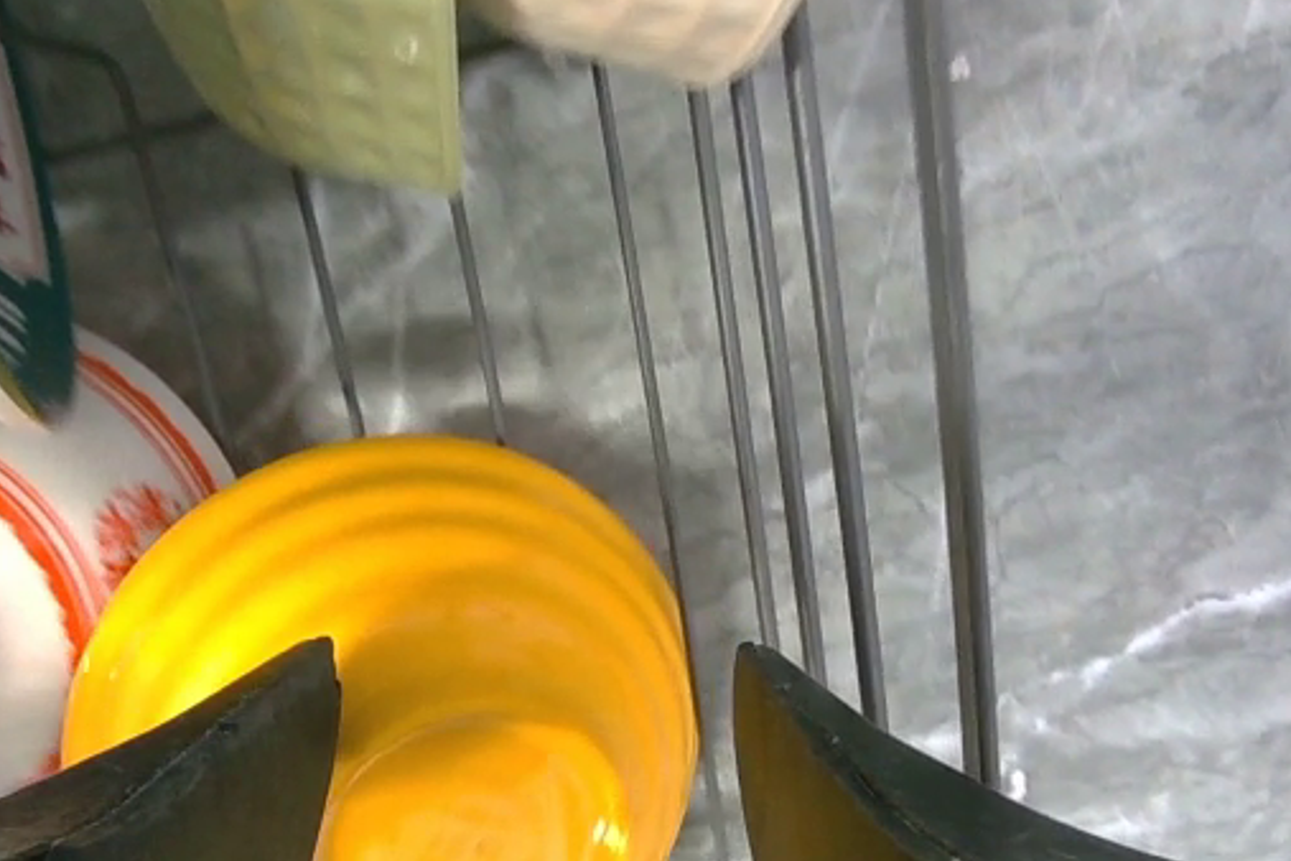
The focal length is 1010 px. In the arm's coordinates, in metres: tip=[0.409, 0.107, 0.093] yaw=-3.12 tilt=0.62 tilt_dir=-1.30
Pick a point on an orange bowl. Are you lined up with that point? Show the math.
Orange bowl: at (472, 783)
Spot straight below the gripper: (547, 640)
Gap right in the picture ≈ -0.008 m
Gap up in the picture ≈ -0.018 m
Picture right, in the arm's axes = (cos(yaw), sin(yaw)) = (cos(-3.12), sin(-3.12)) = (-1.000, -0.022)
Picture up, in the arm's axes = (-sin(yaw), cos(yaw)) = (0.022, -1.000)
Move = gap right · picture right + gap up · picture up = -0.008 · (-1.000, -0.022) + (-0.018) · (0.022, -1.000) = (0.008, 0.018) m
New position = tip + move = (0.409, 0.107) + (0.008, 0.018) = (0.417, 0.125) m
Length of the move = √(0.008² + 0.018²) = 0.01970 m
Lined up (within 0.02 m)? 0.01970 < 0.02, so yes
